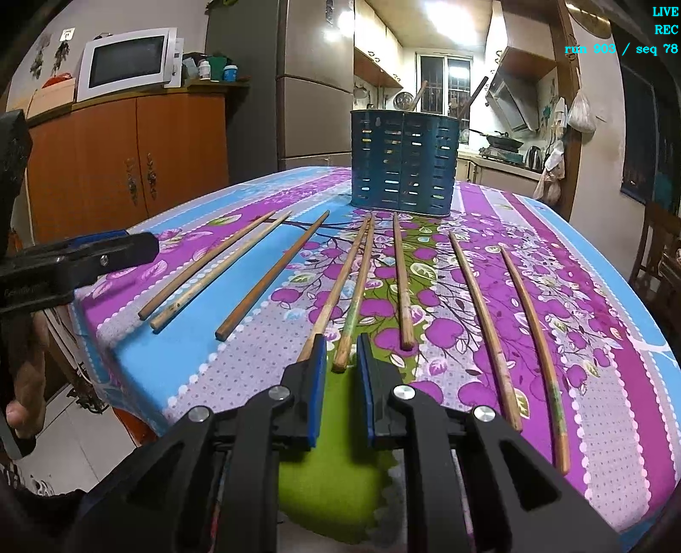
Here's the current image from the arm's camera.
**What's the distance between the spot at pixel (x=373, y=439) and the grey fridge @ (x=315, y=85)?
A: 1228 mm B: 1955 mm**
A

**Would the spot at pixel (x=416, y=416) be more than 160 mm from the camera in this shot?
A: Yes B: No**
B

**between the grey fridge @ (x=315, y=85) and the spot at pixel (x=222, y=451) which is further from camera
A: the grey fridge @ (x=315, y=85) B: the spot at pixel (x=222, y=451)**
A

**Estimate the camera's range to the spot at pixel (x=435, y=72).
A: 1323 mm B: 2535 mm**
B

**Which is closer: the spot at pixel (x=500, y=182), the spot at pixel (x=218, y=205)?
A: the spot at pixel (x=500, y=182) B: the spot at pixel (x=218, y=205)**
B

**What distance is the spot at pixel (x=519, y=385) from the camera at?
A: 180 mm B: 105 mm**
B

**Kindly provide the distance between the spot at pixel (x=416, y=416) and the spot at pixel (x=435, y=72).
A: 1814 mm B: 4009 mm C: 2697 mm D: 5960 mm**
B

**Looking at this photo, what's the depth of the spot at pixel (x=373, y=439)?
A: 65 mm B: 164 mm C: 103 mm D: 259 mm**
A

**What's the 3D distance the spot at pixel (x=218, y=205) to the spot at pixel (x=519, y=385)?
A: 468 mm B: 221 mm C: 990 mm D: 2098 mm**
A

